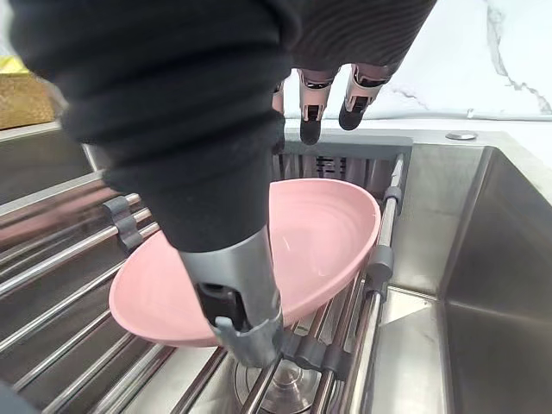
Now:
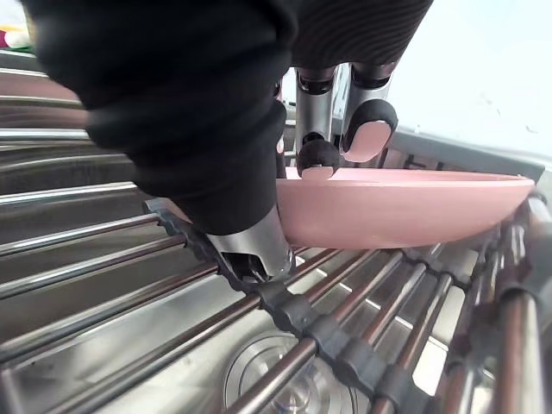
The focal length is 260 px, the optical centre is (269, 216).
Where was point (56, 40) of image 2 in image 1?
on the gripper
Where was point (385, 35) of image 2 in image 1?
on the gripper
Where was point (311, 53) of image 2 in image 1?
on the gripper
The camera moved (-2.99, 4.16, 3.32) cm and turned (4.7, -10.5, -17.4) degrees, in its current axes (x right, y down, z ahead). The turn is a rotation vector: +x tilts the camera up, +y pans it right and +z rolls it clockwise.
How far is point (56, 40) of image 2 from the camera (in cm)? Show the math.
Same point in image 1: it moves with the camera, so can't triangulate
Depth ≈ 4.0 cm
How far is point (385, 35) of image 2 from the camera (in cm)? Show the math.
Same point in image 1: it moves with the camera, so can't triangulate
Depth ≈ 7.0 cm
